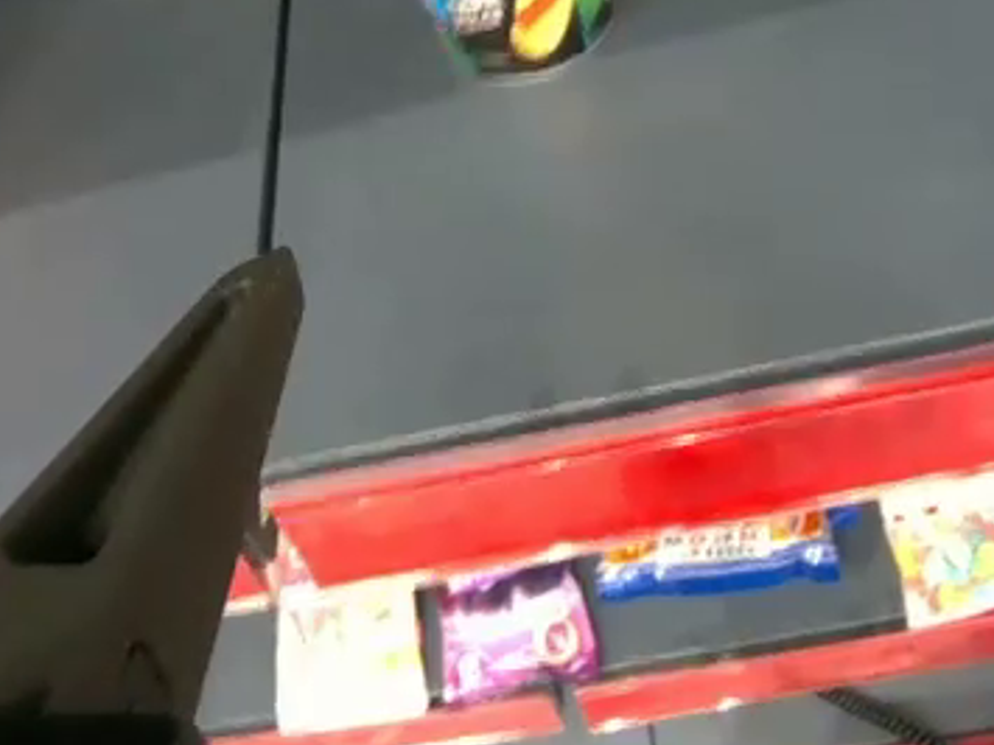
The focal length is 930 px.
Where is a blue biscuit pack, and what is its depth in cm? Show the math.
Pixel: (751, 553)
Edge pixels: (598, 569), (832, 545)
Size in the image = √((832 − 598)² + (569 − 545)²) = 235 px
True size ≈ 15.8 cm
Depth = focal length × true size / size in the image = 930 × 15.8 / 235 = 62.5 cm
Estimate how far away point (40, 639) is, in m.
0.07
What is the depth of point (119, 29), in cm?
40.6
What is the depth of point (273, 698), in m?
0.67
